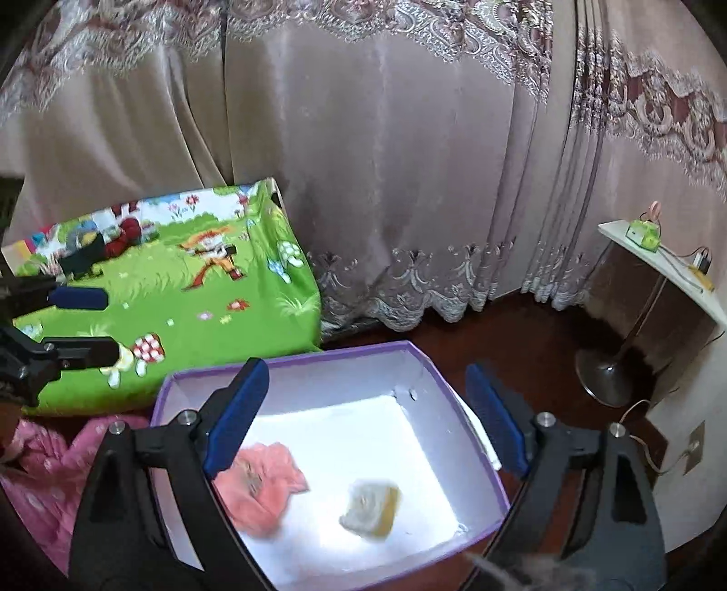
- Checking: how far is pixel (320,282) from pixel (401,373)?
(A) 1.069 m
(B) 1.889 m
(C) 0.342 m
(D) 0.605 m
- (D) 0.605 m
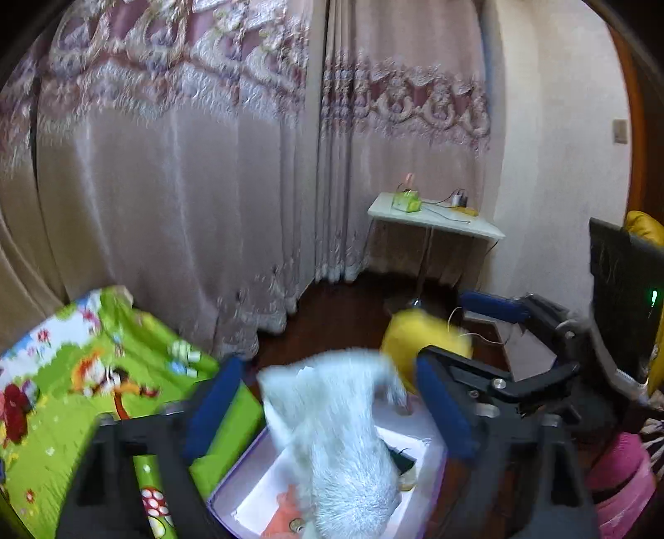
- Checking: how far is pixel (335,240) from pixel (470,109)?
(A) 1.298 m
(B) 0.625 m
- (A) 1.298 m
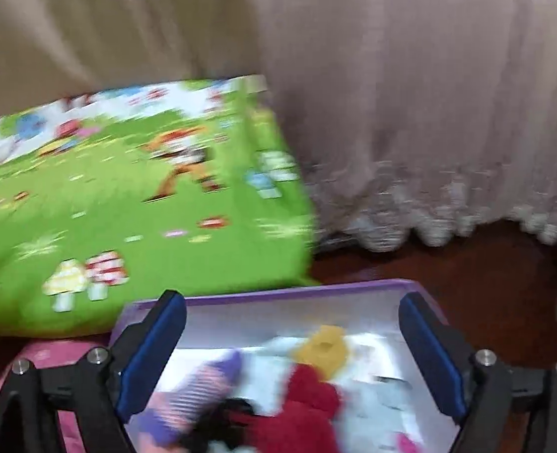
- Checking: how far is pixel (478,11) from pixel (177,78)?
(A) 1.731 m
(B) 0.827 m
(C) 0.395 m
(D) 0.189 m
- (B) 0.827 m
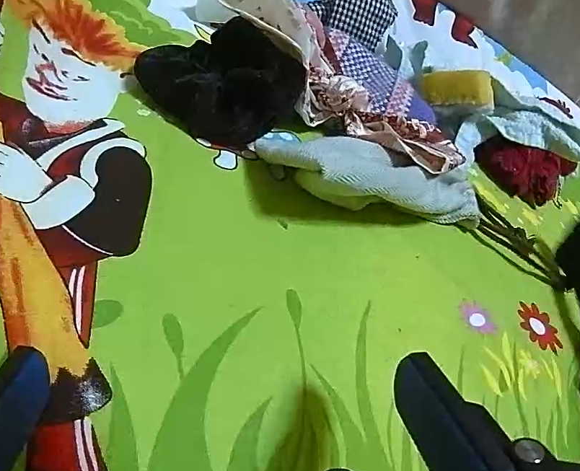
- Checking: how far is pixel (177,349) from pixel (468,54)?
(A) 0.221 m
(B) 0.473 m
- (B) 0.473 m
